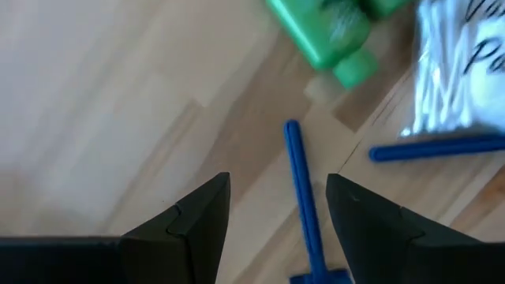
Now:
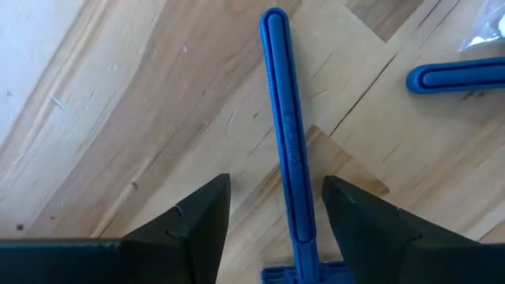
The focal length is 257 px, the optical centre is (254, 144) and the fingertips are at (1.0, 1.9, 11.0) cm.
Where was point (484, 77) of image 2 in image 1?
[411, 153]
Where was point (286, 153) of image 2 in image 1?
[301, 193]
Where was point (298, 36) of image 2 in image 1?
[306, 133]
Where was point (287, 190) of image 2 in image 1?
[302, 215]
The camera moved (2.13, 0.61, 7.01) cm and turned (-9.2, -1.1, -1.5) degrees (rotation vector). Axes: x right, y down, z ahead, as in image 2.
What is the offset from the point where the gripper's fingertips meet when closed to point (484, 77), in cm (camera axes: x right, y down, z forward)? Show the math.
Same point in image 1: (411, 153)
Lens distortion: small
With the camera's turn undone = (411, 153) rotated by (9.2, 1.1, 1.5) degrees = (419, 116)
Parallax in x = 419 - 484 = -65 px
Pixels from centre = 419 - 254 = 165 px
Depth = (focal length * move right - pixels from centre * move ahead) / parallax = (257 * 2.13 - 165 * 7.01) / (-65) = (547.41 - 1156.65) / (-65) = -609.24 / (-65) = 9.4 cm
Right of the camera: about 8.6 cm
Down from the camera: about -2.5 cm
Offset = (right, down, depth) - fingertips = (8.6, -2.5, 9.4) - (1.0, 1.9, 11.0) = (7.6, -4.4, -1.6) cm
Between the fingers? no
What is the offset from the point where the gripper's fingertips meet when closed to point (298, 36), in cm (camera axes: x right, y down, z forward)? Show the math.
Same point in image 1: (306, 133)
Lens distortion: small
With the camera's turn undone = (306, 133) rotated by (9.2, 1.1, 1.5) degrees = (313, 92)
Parallax in y = 92 - 36 = 56 px
Pixels from centre = 92 - 144 = -52 px
Depth = (focal length * move down - pixels from centre * move ahead) / parallax = (257 * 0.61 - (-52) * 7.01) / 56 = (156.77 - (-364.52)) / 56 = 521.29 / 56 = 9.3 cm
Right of the camera = (x - centre x) * depth / focal length = (298 - 254) * 9.3 / 257 = 1.6 cm
Down from the camera = (y - centre y) * depth / focal length = (36 - 144) * 9.3 / 257 = -3.9 cm
Offset = (right, down, depth) - fingertips = (1.6, -3.9, 9.3) - (1.0, 1.9, 11.0) = (0.6, -5.8, -1.7) cm
Between the fingers? no
